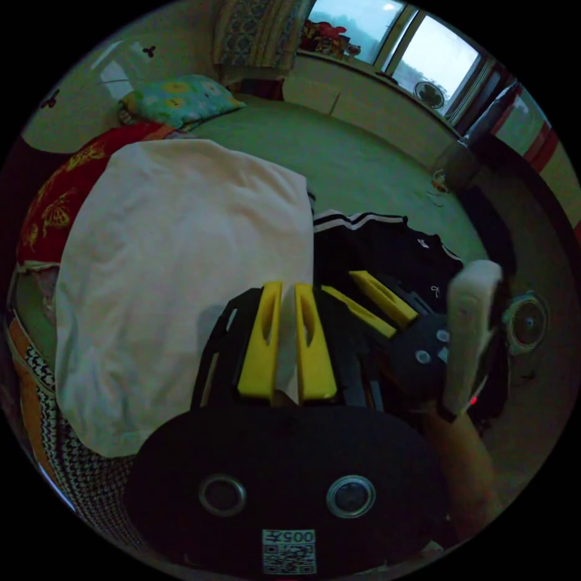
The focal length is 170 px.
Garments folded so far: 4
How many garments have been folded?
4 garments
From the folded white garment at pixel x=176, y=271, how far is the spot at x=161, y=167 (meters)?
approximately 0.166 metres
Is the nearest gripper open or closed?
The nearest gripper is slightly open, with a narrow gap between its yellow fingers.
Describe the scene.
A large piece of white cloth lies spread on a bed with a green cover, next to a black garment with white stripes. Two black grippers with yellow fingers are in front, one of them held by a person's hand. Pillows, a curtain and a bright window are in the background.
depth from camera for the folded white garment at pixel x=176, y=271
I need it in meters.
approximately 0.162 metres
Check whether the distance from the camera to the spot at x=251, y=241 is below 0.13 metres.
no
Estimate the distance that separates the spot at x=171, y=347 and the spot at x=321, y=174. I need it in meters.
approximately 0.606 metres
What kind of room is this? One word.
Bedroom
